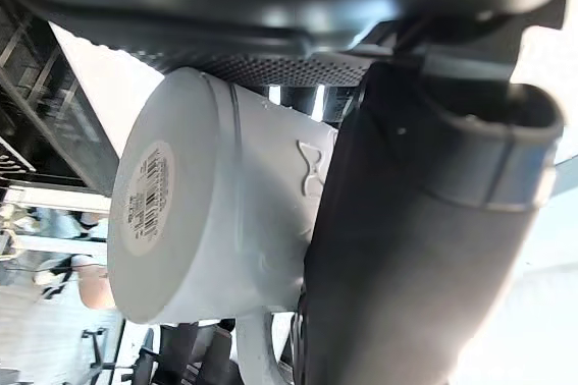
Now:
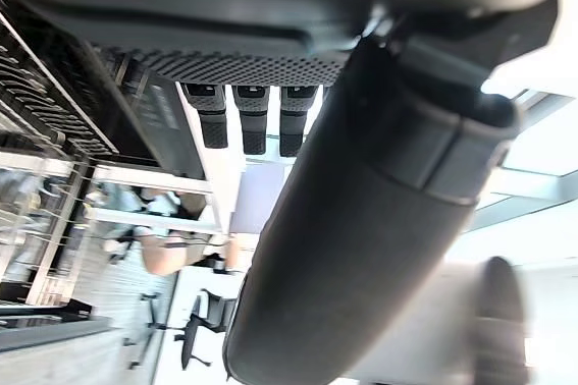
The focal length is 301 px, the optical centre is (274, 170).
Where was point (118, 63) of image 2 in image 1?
[13, 61]
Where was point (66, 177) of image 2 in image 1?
out of view
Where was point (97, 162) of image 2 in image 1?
[9, 182]
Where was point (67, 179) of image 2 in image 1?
out of view
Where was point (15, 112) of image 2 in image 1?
out of view
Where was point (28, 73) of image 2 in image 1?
out of view
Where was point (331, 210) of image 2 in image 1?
on the gripper
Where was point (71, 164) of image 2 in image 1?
out of view
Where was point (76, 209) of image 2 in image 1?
out of view
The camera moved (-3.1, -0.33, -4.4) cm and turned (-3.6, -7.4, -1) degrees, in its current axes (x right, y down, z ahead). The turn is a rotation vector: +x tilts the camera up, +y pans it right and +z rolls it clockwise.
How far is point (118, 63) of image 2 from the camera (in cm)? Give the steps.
Match in image 1: (13, 61)
Lens distortion: small
Without the rotation = (13, 61) rotated by (3.6, 7.4, 1) degrees = (71, 47)
Disparity in x = 71 − 118 = -47 px
Pixels from centre = 71 − 274 = -203 px
Depth = (focal length × move right − pixels from centre × move ahead) / disparity = (301 × (-3.1) − (-203) × (-4.4)) / (-47) = (-933.1 − 893.2) / (-47) = -1826.3 / (-47) = 38.9 cm
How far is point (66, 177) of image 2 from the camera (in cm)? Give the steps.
Match in image 1: out of view, so can't triangulate
Depth by eye ≈ 65.3 cm
